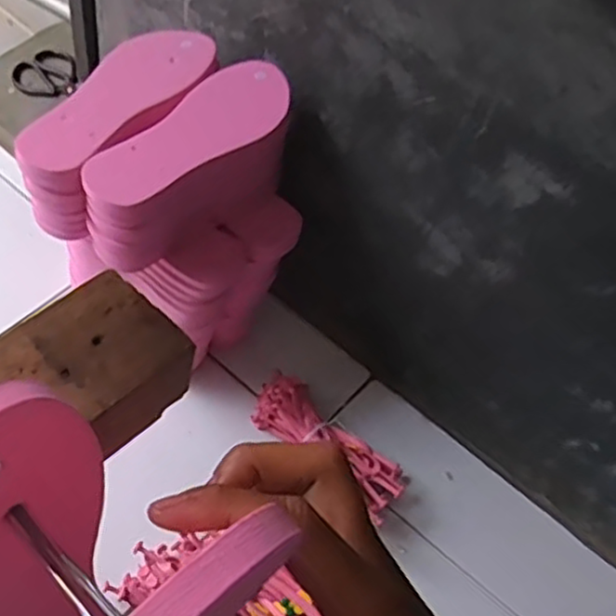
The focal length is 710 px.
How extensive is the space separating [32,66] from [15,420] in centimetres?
107.7

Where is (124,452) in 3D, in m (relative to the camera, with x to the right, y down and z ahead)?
(-0.229, 0.179, 0.843)

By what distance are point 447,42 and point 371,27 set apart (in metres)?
0.080

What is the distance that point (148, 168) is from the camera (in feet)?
2.187

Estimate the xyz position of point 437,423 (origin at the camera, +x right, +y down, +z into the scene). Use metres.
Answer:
(0.160, 0.150, 0.927)

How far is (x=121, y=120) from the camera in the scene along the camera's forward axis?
2.310 feet

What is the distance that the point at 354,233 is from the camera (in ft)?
2.765

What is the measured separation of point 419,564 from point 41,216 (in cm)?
56.3

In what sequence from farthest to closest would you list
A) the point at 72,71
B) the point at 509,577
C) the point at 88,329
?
the point at 72,71, the point at 509,577, the point at 88,329

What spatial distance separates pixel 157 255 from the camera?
71.7 cm

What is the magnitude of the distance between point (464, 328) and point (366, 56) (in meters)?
0.300

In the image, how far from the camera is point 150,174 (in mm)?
660

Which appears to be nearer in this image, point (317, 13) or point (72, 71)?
point (317, 13)

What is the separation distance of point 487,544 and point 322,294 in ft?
1.186

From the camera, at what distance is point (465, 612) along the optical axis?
2.601 feet

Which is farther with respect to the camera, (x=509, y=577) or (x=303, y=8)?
(x=509, y=577)

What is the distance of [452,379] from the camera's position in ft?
2.833

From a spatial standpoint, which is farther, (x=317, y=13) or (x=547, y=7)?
(x=317, y=13)

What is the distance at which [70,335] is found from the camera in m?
0.279

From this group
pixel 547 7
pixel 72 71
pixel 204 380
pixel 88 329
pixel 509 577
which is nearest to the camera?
pixel 88 329

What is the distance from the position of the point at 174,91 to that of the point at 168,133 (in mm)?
59

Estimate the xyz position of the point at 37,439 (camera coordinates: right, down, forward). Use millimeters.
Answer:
(-88, 42, 216)

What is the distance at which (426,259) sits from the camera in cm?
79.5
